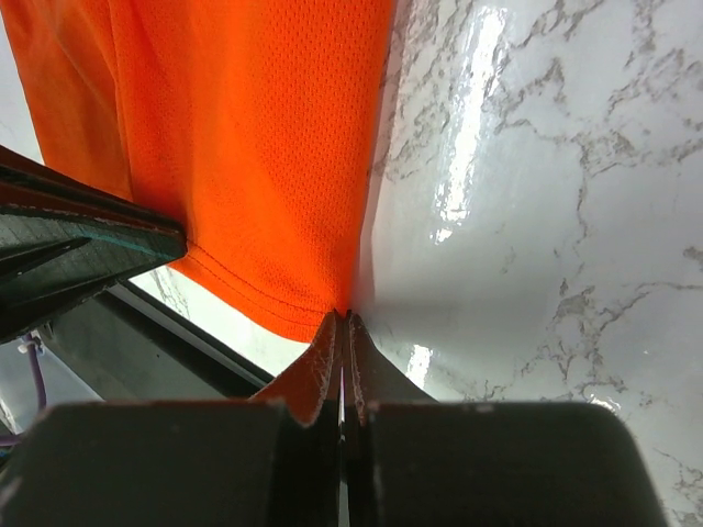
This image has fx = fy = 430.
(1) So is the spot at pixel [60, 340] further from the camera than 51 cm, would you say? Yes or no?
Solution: No
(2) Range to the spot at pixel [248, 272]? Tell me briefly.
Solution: From the lens, the spot at pixel [248, 272] is about 16.5 cm away.
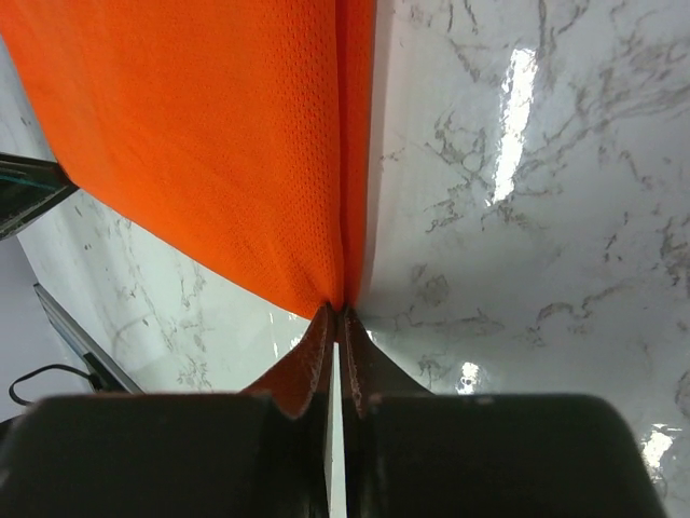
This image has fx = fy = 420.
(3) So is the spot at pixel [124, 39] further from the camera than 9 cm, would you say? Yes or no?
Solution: Yes
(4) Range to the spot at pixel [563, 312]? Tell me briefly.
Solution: From the lens, the spot at pixel [563, 312] is about 9.7 cm away.
